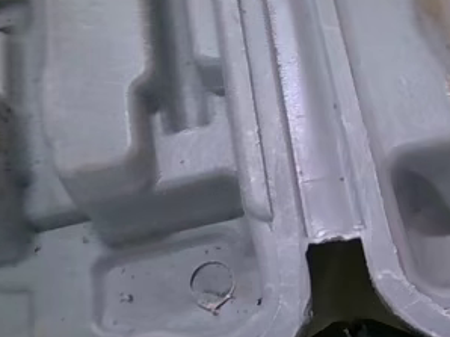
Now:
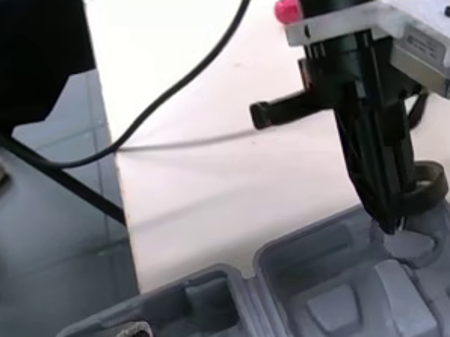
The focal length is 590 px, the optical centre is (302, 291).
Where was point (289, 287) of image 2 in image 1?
out of view
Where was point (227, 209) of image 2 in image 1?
out of view
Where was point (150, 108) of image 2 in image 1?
out of view
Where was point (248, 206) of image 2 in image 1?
out of view
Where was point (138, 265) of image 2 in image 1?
out of view
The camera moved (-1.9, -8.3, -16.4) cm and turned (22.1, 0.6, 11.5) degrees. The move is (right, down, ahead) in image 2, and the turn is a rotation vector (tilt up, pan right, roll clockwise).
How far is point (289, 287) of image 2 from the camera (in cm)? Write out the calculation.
Same point in image 1: out of view, so can't triangulate
Estimated depth ≈ 35.1 cm
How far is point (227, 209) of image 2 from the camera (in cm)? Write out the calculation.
Same point in image 1: out of view, so can't triangulate
Estimated depth ≈ 41.2 cm
